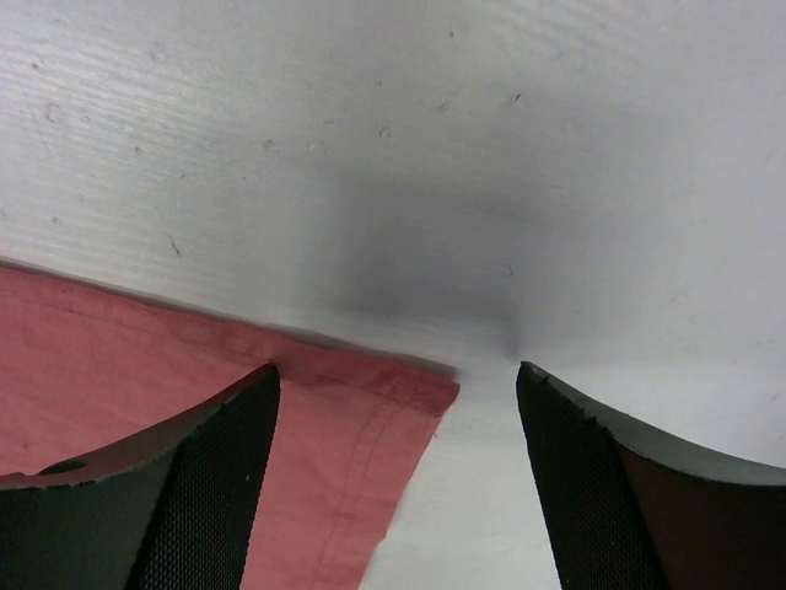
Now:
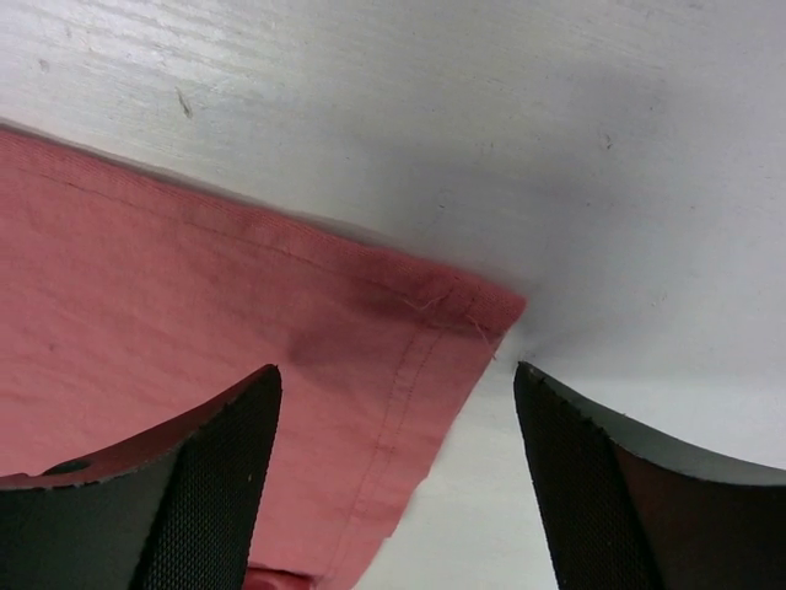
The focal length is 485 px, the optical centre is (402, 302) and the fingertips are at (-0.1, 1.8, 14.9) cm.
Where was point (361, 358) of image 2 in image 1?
[324, 438]
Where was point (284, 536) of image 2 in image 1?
out of view
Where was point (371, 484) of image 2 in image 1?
[333, 549]
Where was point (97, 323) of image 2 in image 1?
[77, 422]
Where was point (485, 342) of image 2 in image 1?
[428, 421]
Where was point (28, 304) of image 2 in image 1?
[9, 408]
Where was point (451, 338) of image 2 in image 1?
[400, 418]
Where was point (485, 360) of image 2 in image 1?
[429, 435]
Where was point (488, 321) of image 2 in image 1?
[429, 404]
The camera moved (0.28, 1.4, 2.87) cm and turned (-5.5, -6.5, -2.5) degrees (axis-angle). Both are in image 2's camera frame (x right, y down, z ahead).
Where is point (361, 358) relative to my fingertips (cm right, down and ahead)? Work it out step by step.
Match in image 1: (324, 438)
Lens distortion: small
Without the rotation = (324, 438) rotated by (5.5, 6.5, 2.5) degrees = (376, 385)
Parallax in y = 385 − 358 = 27 px
Pixels from centre = 385 − 302 = 83 px
Depth = (focal length × move down − pixels from centre × move ahead) ÷ parallax = (485 × 1.4 − 83 × 2.87) ÷ 27 = (679 − 238.21) ÷ 27 = 440.79 ÷ 27 = 16.3 cm
Right of the camera = (x − centre x) × depth ÷ focal length = (361 − 402) × 16.3 ÷ 485 = -1.4 cm
Down from the camera = (y − centre y) × depth ÷ focal length = (358 − 302) × 16.3 ÷ 485 = 1.9 cm
Offset = (right, down, depth) − fingertips = (-1.4, 1.9, 16.3) − (-0.1, 1.8, 14.9) = (-1.3, 0.1, 1.4) cm
Between the fingers? maybe
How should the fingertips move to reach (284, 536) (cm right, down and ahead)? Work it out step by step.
Match in image 1: out of view, so can't triangulate
Estimated depth ≈ 26.7 cm
Right of the camera ≈ -6.6 cm
Down from the camera ≈ 13.0 cm
Offset = (right, down, depth) − fingertips = (-6.6, 13.0, 26.7) − (-0.1, 1.8, 14.9) = (-6.5, 11.2, 11.8) cm
Between the fingers? no
